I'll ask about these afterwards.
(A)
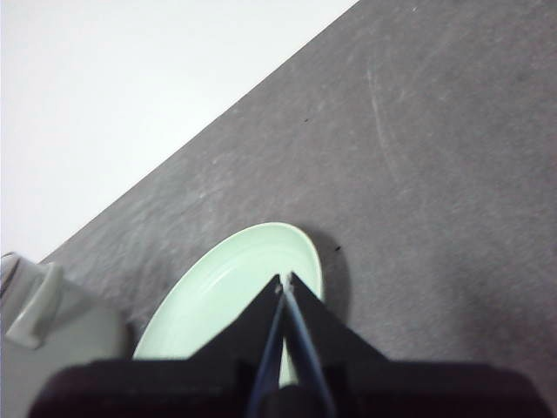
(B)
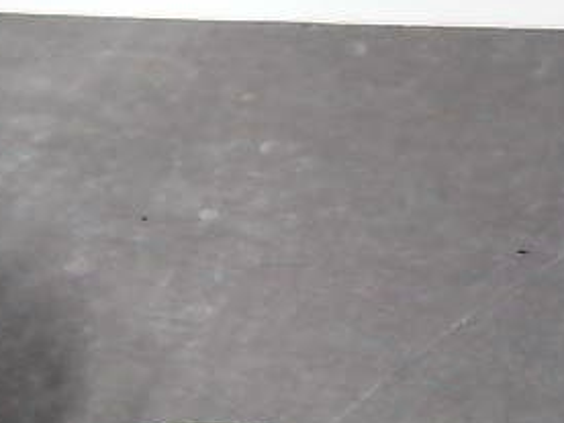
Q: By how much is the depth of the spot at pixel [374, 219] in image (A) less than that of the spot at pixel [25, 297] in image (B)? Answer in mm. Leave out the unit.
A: 215
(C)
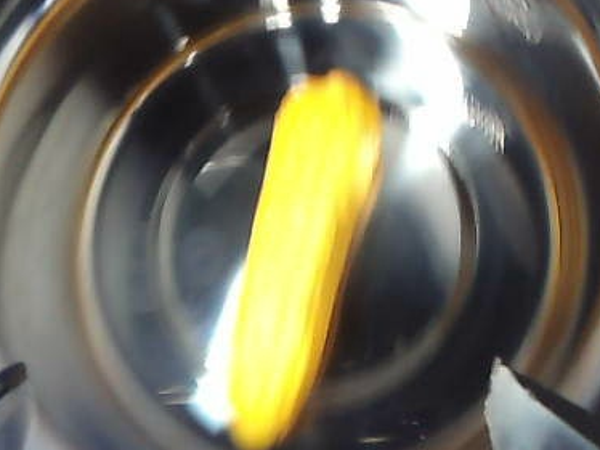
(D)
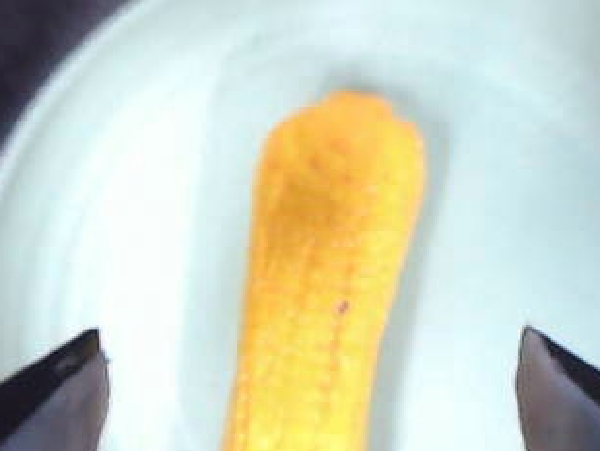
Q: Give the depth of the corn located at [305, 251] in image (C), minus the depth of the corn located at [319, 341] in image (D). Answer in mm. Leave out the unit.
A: 54
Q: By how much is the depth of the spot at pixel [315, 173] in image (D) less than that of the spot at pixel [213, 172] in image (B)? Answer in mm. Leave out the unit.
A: 420
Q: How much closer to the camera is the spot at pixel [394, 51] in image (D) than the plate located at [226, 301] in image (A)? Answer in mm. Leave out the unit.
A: 122
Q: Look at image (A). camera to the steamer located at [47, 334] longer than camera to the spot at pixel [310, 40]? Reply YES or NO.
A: NO.
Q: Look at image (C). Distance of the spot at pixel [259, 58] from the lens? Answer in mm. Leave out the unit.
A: 309
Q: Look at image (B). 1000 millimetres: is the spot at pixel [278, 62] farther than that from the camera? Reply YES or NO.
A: NO.
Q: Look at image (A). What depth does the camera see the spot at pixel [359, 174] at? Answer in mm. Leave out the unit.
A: 351
